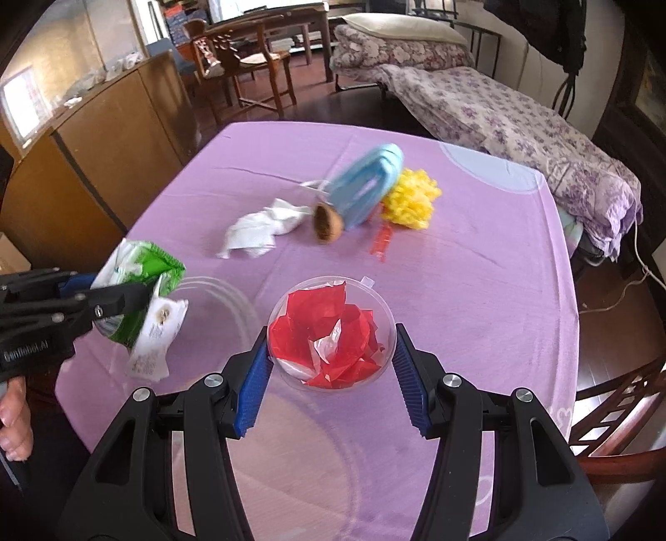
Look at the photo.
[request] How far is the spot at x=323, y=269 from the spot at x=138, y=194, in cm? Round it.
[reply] around 77 centimeters
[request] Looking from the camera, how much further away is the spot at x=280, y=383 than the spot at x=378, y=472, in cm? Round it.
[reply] around 4 centimeters
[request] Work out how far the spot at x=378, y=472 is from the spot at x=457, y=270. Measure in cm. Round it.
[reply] around 16 centimeters
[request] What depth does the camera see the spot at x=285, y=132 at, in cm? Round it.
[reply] around 32 centimeters
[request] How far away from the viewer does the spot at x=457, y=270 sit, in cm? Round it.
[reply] around 18 centimeters
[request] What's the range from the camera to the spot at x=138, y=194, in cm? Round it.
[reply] around 61 centimeters
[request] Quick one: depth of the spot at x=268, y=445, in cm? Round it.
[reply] around 13 centimeters
